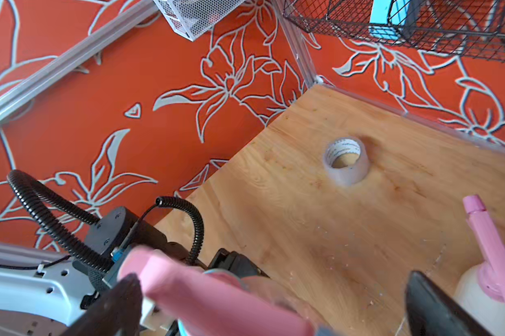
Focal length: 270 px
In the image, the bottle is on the right.
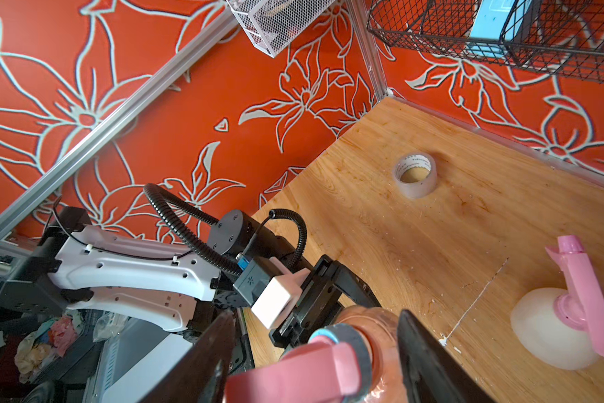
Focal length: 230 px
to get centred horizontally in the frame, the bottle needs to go left.
